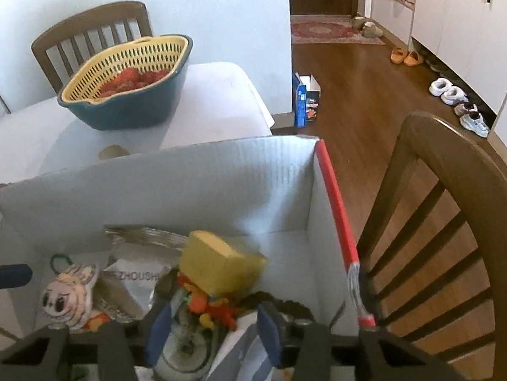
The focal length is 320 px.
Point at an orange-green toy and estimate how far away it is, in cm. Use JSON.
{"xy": [214, 306], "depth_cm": 20.1}
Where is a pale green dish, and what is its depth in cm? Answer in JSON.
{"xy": [185, 352], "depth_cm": 20.1}
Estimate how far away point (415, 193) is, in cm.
106.7
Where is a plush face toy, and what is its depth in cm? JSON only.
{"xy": [69, 297], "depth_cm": 19.4}
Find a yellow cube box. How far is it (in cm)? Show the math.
Pixel: (219, 263)
Edge pixels: (208, 295), (230, 242)
Apparent span = √((230 - 208)² + (295 - 242)²) = 57 px
Real span ≈ 3.6 cm
Depth = focal length × real span / apparent span = 320 × 3.6 / 57 = 20.2 cm
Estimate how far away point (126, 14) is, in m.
0.80
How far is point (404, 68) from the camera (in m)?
1.58
